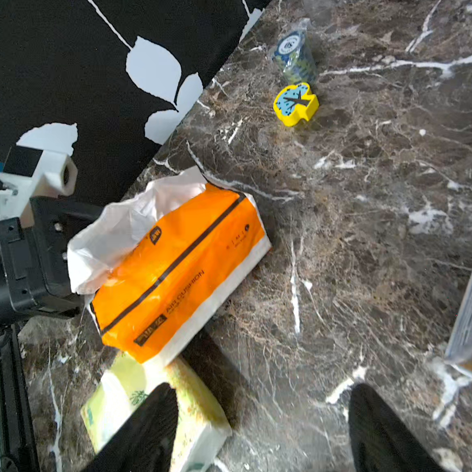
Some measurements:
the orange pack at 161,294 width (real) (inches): 3
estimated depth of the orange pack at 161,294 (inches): 8
